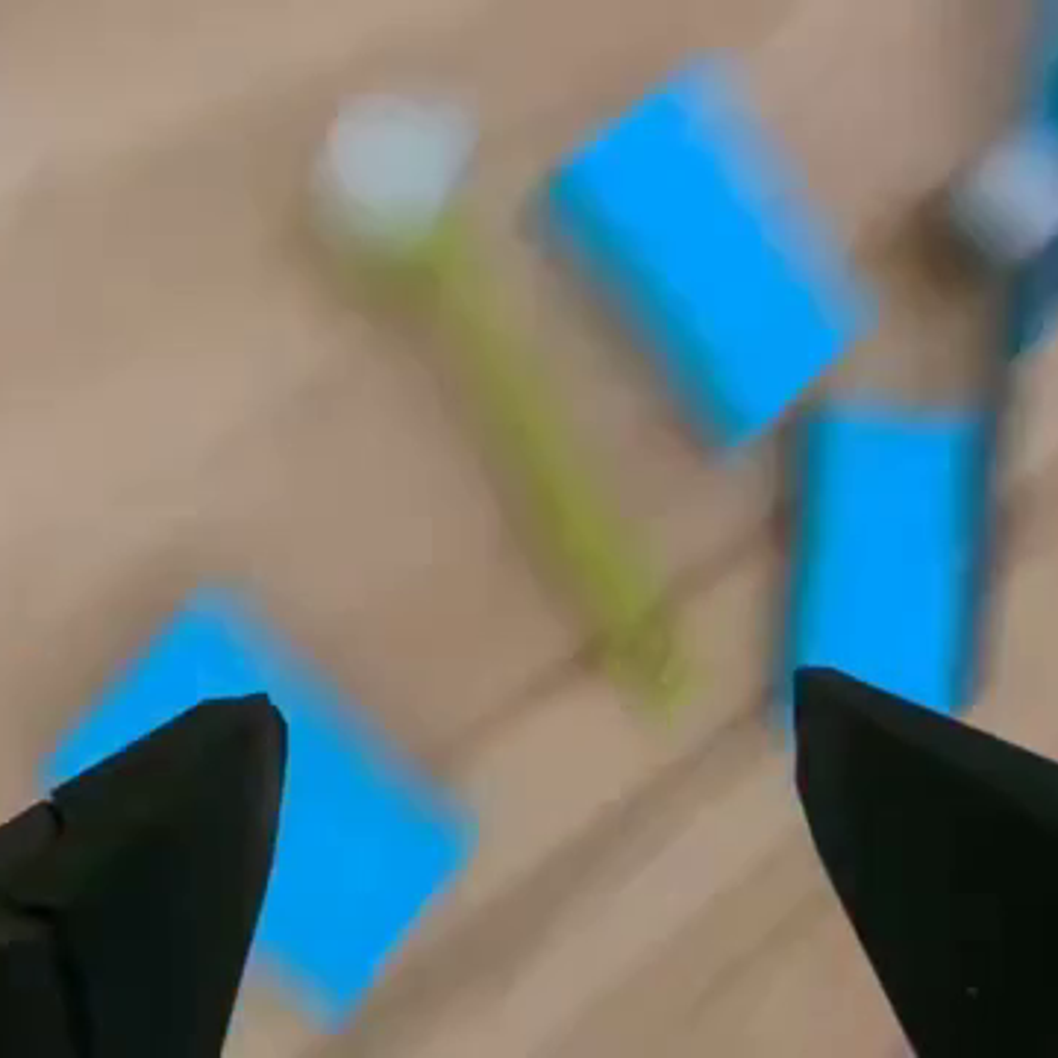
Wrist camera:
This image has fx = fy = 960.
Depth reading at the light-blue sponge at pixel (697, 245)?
30.1 cm
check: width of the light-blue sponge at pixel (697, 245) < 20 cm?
Yes
